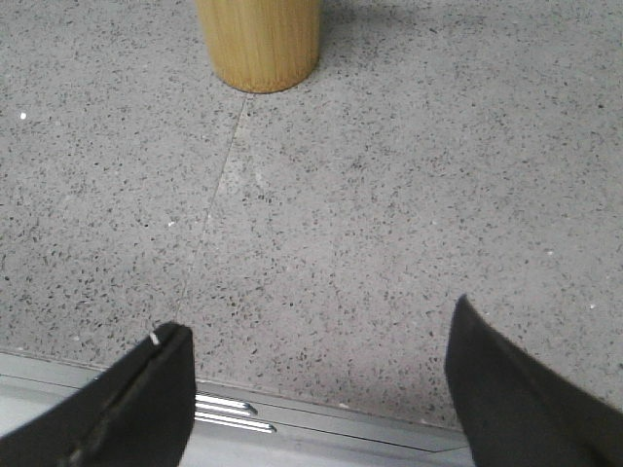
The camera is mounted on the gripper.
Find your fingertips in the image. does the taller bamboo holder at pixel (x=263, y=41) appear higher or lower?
higher

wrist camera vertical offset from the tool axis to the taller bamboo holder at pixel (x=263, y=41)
7.1 cm up

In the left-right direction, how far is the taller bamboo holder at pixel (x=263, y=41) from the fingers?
3.2 cm to the left

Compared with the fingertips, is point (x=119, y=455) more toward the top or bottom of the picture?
bottom

